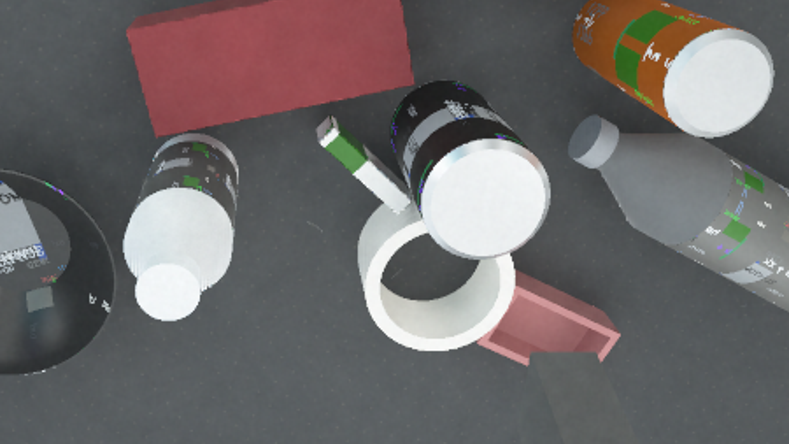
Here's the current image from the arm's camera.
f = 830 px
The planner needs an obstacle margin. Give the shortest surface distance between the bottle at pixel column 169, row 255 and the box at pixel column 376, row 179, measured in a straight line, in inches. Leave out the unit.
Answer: 2.2
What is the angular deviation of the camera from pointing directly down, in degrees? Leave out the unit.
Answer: 26
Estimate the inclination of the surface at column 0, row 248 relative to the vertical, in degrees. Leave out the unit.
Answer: 90
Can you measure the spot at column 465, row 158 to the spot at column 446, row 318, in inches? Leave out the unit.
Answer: 7.0
